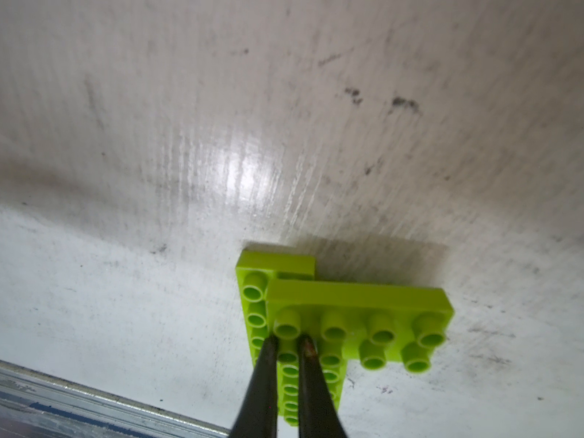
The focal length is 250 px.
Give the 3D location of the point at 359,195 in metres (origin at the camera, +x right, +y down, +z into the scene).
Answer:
(0.024, -0.008, 0.088)

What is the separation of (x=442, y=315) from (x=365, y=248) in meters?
0.03

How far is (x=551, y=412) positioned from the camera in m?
0.15

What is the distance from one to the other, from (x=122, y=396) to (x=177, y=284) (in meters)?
0.16

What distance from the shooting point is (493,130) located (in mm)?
73

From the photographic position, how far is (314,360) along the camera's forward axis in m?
0.08

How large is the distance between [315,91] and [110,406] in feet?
0.97

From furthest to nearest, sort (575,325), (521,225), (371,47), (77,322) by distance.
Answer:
(77,322) → (575,325) → (521,225) → (371,47)

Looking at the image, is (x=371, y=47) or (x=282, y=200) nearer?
(x=371, y=47)

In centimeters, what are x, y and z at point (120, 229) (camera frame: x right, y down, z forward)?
(-7.5, 0.4, 10.6)

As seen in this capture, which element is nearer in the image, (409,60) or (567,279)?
(409,60)

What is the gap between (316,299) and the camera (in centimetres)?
8.7

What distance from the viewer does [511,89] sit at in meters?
0.07

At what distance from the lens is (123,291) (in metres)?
0.13

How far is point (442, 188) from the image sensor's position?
0.08 m

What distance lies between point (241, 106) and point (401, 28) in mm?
47

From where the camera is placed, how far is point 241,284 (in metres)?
0.10

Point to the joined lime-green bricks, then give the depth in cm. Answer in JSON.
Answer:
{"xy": [357, 303], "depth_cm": 8.7}
